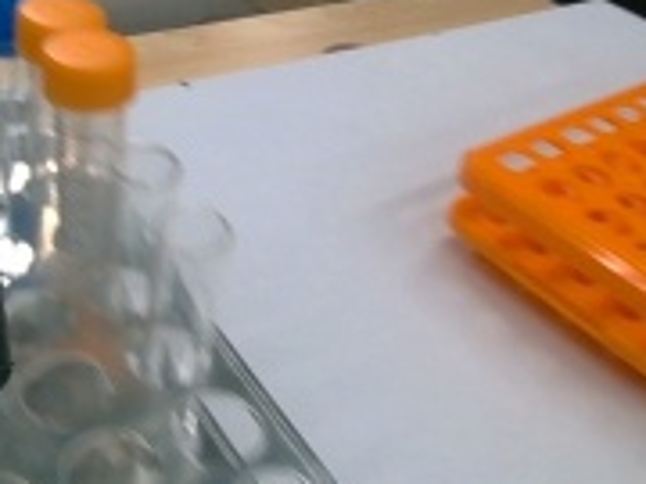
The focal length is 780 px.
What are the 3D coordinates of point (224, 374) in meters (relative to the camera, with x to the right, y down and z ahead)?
(-0.023, 0.030, 0.177)

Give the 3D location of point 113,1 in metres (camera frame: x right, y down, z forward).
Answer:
(-0.571, -0.653, 2.077)

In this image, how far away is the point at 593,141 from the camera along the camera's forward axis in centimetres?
34.8

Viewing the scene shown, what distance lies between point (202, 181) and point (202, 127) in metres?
0.048

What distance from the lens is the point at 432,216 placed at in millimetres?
367

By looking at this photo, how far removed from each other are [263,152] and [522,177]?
0.437 ft

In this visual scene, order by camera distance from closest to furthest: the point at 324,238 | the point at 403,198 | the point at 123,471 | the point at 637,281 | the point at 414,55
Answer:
the point at 123,471
the point at 637,281
the point at 324,238
the point at 403,198
the point at 414,55

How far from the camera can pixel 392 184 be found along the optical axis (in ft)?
1.258

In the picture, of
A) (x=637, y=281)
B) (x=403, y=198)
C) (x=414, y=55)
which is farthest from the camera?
(x=414, y=55)

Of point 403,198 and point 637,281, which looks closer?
point 637,281

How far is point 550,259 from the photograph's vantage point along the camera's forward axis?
1.018 feet

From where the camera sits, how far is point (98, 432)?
15.9 cm

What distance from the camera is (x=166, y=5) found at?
2118mm

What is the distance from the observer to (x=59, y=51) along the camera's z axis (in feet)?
0.552

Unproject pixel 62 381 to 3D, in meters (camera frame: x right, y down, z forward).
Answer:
(-0.056, 0.030, 0.166)

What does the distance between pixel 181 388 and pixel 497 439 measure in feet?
0.457

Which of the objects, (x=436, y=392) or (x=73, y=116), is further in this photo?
(x=436, y=392)

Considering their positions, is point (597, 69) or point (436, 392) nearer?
point (436, 392)

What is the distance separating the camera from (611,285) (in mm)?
285

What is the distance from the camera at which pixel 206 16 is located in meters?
2.106

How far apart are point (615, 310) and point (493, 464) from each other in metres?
0.078

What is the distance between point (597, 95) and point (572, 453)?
0.295 metres

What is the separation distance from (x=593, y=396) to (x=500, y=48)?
308mm
